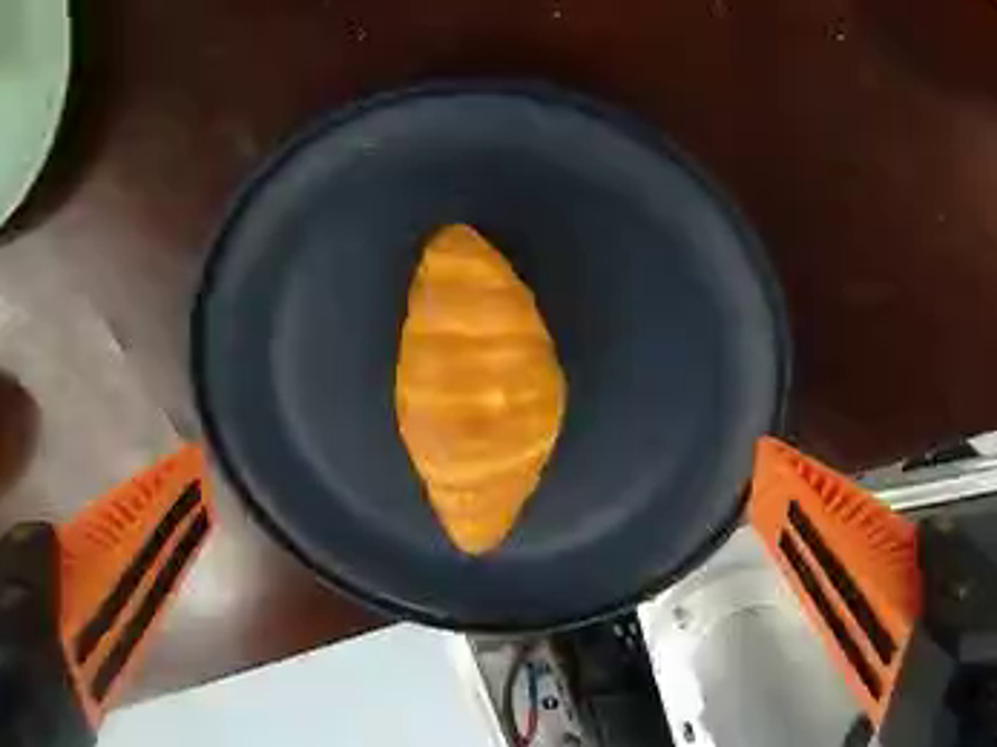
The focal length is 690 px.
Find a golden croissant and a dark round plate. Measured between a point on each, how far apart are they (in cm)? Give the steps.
Golden croissant: at (484, 392), depth ≈ 24.9 cm
Dark round plate: at (647, 277), depth ≈ 27.7 cm
Difference in the image plane ≈ 7.9 cm
Depth difference = 27.7 - 24.9 = 2.8 cm
Distance = sqrt(difference in the image plane^2 + depth difference^2) = sqrt(7.9^2 + 2.8^2) = 8.4 cm
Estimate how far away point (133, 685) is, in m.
0.378
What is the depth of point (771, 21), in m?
0.256
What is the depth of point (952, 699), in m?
0.108
